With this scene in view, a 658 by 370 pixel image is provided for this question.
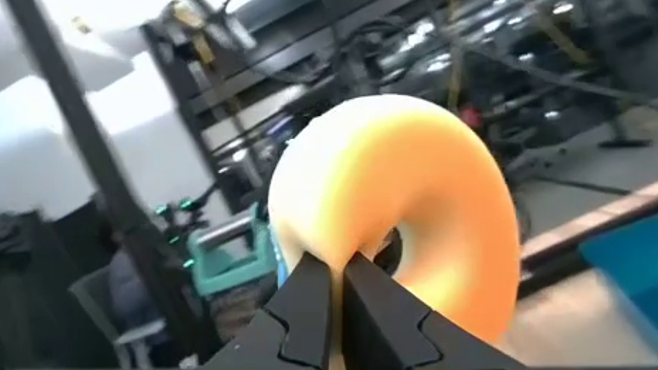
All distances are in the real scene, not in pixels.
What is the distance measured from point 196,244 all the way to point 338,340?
0.457m

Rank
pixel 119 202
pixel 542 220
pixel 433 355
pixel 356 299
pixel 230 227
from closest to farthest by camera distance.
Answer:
pixel 433 355, pixel 356 299, pixel 230 227, pixel 119 202, pixel 542 220

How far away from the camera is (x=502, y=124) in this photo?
4404 millimetres

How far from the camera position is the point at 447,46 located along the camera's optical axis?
14.139ft

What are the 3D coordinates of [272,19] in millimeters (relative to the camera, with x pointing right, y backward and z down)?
(-494, -4030, -1445)

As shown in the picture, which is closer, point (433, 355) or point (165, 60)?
point (433, 355)

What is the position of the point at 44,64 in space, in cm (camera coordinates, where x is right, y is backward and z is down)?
(-39.7, -61.8, -16.8)

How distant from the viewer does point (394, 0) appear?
3992 mm

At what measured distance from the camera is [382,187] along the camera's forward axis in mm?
113

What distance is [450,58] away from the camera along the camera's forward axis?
4298 mm

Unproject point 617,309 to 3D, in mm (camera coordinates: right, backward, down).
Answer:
(289, -476, 126)

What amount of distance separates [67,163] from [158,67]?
3.486ft

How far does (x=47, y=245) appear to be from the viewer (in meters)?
2.916

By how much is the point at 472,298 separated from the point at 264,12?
423.4cm

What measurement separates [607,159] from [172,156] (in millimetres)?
3632

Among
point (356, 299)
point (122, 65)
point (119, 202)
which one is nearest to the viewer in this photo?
point (356, 299)

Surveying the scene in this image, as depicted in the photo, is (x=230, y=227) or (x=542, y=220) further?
(x=542, y=220)

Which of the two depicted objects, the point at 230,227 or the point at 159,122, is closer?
the point at 230,227

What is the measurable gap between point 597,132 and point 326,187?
498.4 centimetres

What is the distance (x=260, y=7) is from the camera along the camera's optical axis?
158.42 inches

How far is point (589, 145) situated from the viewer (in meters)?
4.500

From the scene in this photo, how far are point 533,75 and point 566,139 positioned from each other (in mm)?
668

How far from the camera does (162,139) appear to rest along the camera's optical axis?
12.267 ft
